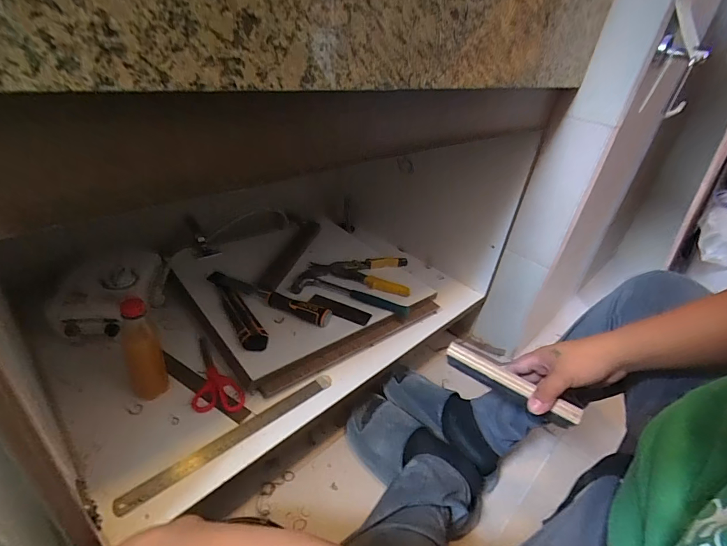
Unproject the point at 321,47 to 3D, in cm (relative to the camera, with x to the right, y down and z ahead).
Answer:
(-3.2, -17.3, 29.1)

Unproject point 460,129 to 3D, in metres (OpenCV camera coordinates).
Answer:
(0.136, -0.200, 0.530)

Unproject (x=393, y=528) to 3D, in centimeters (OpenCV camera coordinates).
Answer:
(3.4, 29.1, 43.3)

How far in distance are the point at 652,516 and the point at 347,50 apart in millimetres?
412

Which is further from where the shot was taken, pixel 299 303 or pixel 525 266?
pixel 525 266

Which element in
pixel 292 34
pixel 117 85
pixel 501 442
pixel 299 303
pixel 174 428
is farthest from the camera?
pixel 299 303

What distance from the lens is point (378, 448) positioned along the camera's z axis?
686mm

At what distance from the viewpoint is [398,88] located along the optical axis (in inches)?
14.47

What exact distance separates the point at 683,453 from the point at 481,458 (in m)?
0.448

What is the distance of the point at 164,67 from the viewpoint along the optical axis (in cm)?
22.6

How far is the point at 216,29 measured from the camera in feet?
0.774

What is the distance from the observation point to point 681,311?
1.401 ft

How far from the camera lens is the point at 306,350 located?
68.8 centimetres

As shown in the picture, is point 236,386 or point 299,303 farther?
point 299,303

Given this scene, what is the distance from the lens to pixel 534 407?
1.550 feet

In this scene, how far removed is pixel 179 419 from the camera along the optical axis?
0.594 meters

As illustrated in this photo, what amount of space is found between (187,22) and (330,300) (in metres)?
0.632

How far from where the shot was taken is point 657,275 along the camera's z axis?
2.042 ft

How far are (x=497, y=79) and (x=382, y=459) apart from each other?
0.625 metres

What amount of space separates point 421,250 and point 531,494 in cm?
75.2

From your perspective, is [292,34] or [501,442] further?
[501,442]

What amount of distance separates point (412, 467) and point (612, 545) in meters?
0.310

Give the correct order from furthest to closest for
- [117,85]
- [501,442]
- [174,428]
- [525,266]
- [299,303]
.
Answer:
[525,266], [299,303], [501,442], [174,428], [117,85]
